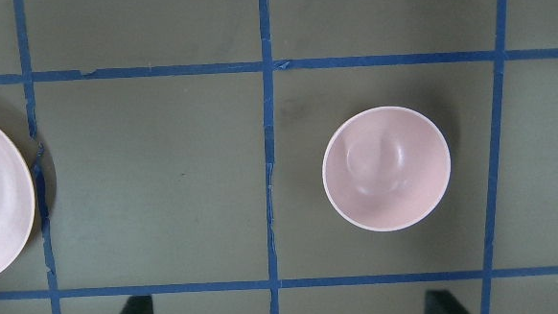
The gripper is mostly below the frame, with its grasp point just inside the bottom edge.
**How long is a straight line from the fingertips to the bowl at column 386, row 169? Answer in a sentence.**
It measures 32.8 cm.

